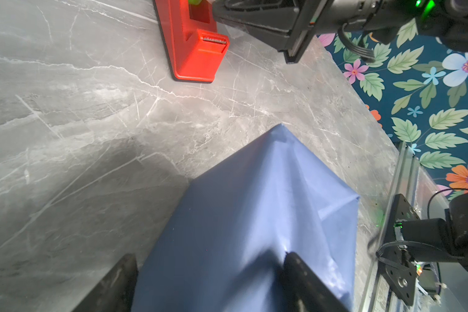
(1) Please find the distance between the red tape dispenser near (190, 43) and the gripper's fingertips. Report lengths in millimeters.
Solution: 220 millimeters
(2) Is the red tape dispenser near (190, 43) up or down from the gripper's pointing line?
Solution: up
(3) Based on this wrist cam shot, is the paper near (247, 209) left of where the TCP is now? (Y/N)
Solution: N
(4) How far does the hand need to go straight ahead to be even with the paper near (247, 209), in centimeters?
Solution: 1.4 centimeters
